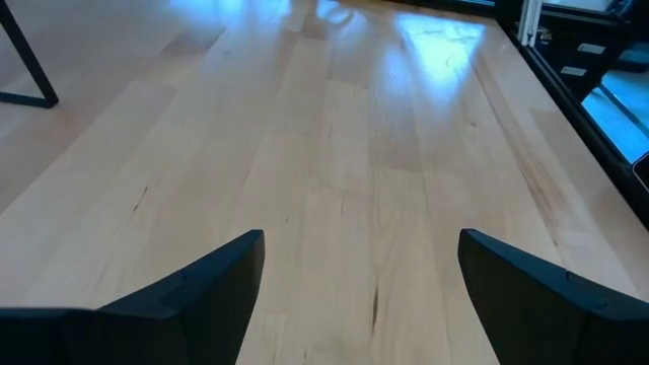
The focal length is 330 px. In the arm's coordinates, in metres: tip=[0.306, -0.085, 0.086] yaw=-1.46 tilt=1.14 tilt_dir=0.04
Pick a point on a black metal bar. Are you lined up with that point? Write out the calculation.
Black metal bar: pixel (48, 101)
Going straight down, the gripper lands at: (320, 344)
Error right in the image ~ -0.233 m
Error up in the image ~ 0.178 m
Image right, in the arm's axes = (cos(yaw), sin(yaw)) = (cos(-1.46), sin(-1.46)) = (0.111, -0.994)
Image up, in the arm's axes = (-sin(yaw), cos(yaw)) = (0.994, 0.111)
Move = error right * image right + error up * image up = -0.233 * (0.111, -0.994) + 0.178 * (0.994, 0.111) = (0.151, 0.251) m
Goal = tip + move = (0.306, -0.085) + (0.151, 0.251) = (0.457, 0.166) m
Distance to move = sqrt(0.151**2 + 0.251**2) = 0.293 m
Lined up (within 0.02 m)? 0.293 >= 0.02, so no
